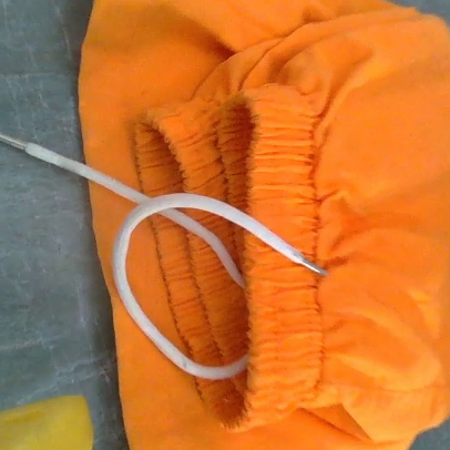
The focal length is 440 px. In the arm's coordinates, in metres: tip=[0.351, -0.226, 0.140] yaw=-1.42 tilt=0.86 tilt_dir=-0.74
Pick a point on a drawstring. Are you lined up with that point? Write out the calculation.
Drawstring: pixel (121, 267)
Spot straight below the gripper: (82, 338)
Error right in the image ≈ 0.009 m
Error up in the image ≈ 0.031 m
Image right, in the arm's axes = (cos(yaw), sin(yaw)) = (cos(-1.42), sin(-1.42)) = (0.150, -0.989)
Image up, in the arm's axes = (-sin(yaw), cos(yaw)) = (0.989, 0.150)
Move = error right × image right + error up × image up = 0.009 × (0.150, -0.989) + 0.031 × (0.989, 0.150) = (0.032, -0.004) m
Goal = tip + move = (0.351, -0.226) + (0.032, -0.004) = (0.383, -0.230) m
Distance to move = √(0.032² + (-0.004)²) = 0.032 m
Lined up (within 0.02 m)? 0.032 ≥ 0.02, so no
